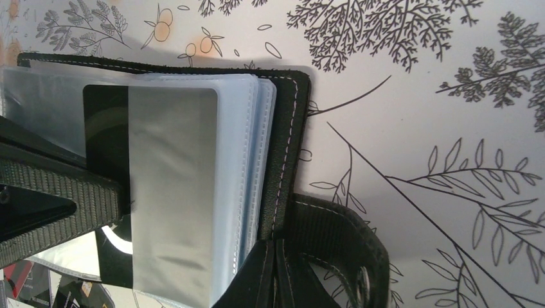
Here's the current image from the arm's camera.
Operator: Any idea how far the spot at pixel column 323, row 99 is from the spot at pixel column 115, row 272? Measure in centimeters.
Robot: approx. 11.9 cm
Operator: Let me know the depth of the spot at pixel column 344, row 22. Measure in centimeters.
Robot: approx. 8.5 cm
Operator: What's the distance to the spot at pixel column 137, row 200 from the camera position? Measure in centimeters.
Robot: approx. 11.3 cm
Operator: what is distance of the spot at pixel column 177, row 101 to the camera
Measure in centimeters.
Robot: approx. 9.7 cm
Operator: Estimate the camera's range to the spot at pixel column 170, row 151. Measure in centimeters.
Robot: approx. 10.2 cm
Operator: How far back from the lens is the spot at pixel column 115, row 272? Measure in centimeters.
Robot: approx. 12.5 cm
